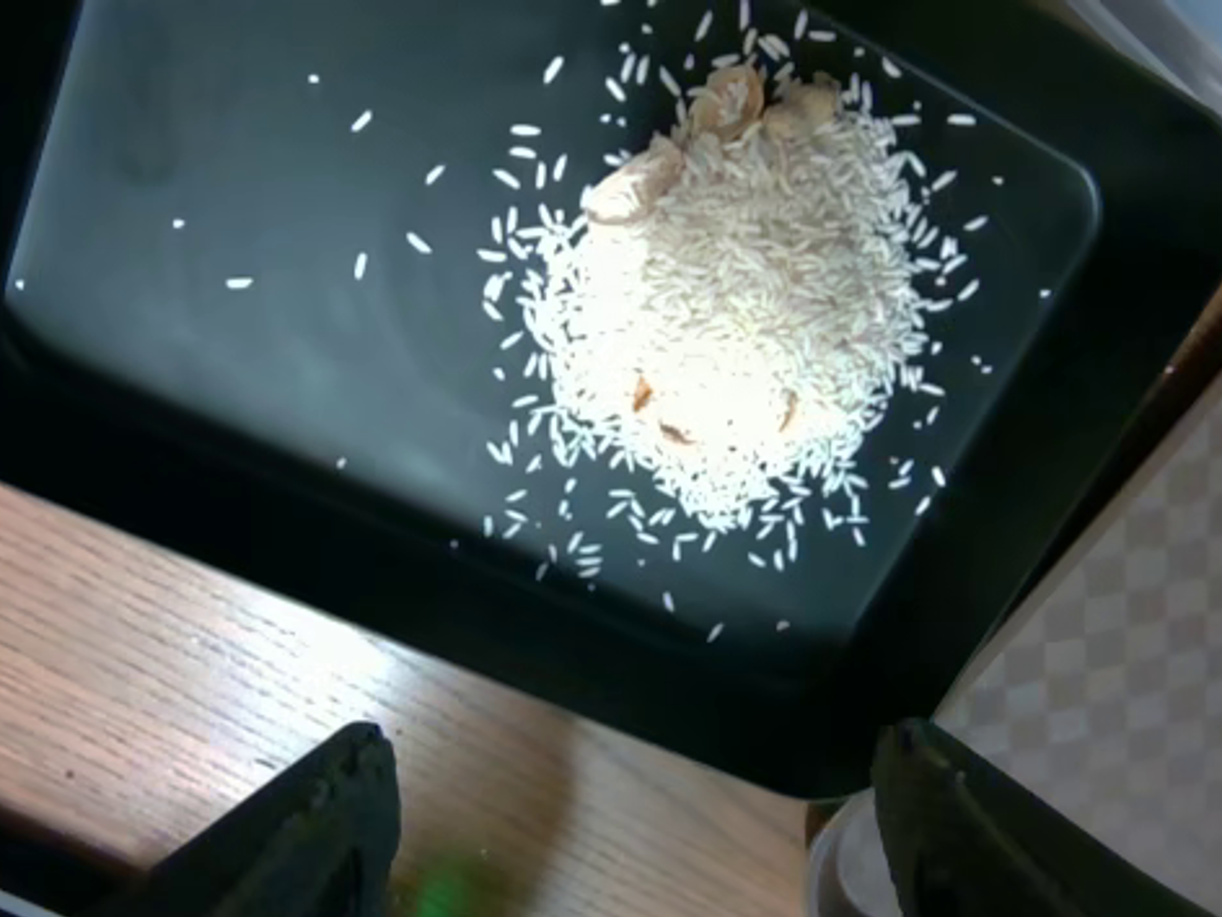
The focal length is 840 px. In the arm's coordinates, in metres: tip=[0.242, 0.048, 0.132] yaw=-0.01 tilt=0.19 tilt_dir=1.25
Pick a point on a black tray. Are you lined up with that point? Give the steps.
Black tray: at (166, 400)
Going straight down, the gripper lands at: (596, 451)
Offset right in the image ≈ -0.114 m
Offset up in the image ≈ 0.014 m
Image right, in the arm's axes = (cos(yaw), sin(yaw)) = (cos(-0.01), sin(-0.01)) = (1.000, -0.010)
Image up, in the arm's axes = (-sin(yaw), cos(yaw)) = (0.010, 1.000)
Move = offset right × image right + offset up × image up = -0.114 × (1.000, -0.010) + 0.014 × (0.010, 1.000) = (-0.114, 0.015) m
New position = tip + move = (0.242, 0.048) + (-0.114, 0.015) = (0.128, 0.063) m
Length of the move = √((-0.114)² + 0.015²) = 0.115 m
Lined up (within 0.02 m)? 0.115 ≥ 0.02, so no
